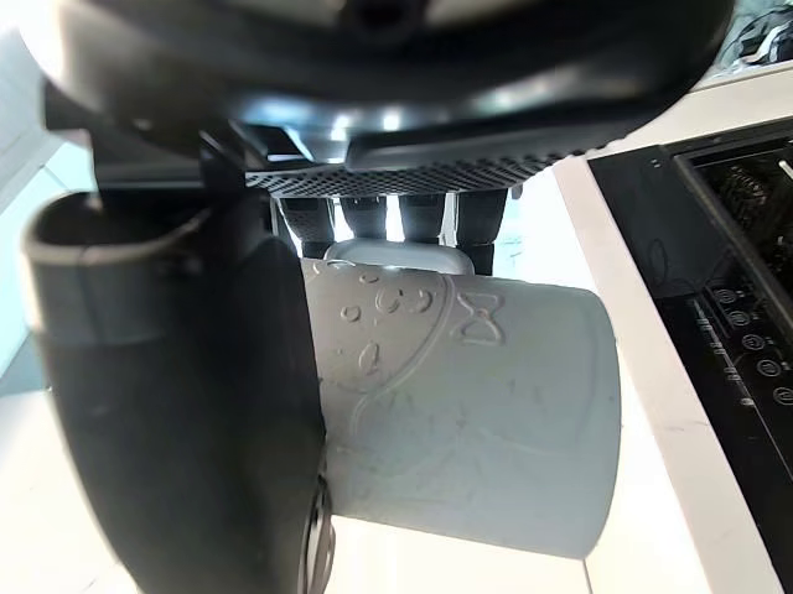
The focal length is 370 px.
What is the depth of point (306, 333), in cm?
6.4
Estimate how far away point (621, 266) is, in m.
0.354
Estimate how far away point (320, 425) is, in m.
0.069
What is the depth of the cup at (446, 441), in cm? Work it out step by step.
Real size ≈ 5.5 cm
Opposite edges: (431, 532), (475, 276)
Size in the image = √((475 − 431)² + (532 − 276)²) = 260 px
Distance from the camera = focal length × real size ÷ size in the image = 370 × 5.5 ÷ 260 = 7.8 cm
